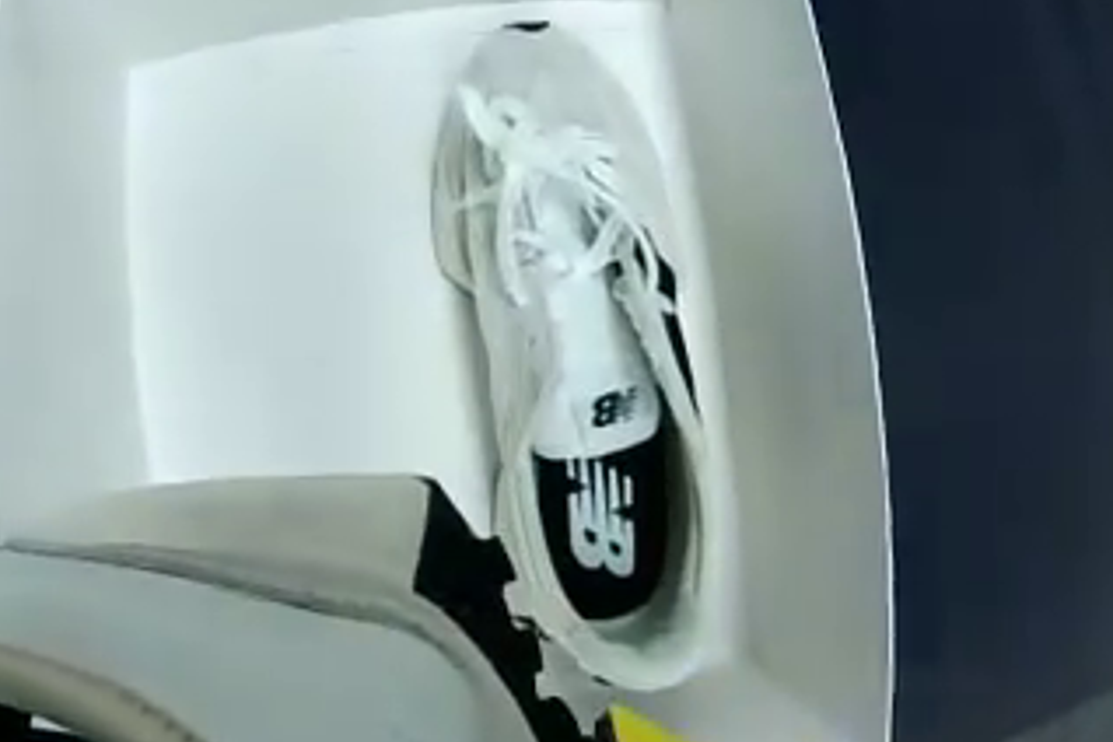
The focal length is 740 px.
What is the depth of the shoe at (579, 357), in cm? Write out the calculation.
Real size ≈ 7.5 cm
Edge pixels: (487, 372), (680, 342)
Apparent size = sqrt((680 - 487)^2 + (372 - 342)^2) = 195 px
Depth = focal length * real size / apparent size = 740 * 7.5 / 195 = 28.5 cm
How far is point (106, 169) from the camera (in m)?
0.303
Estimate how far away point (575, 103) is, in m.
0.285
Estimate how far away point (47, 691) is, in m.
0.061
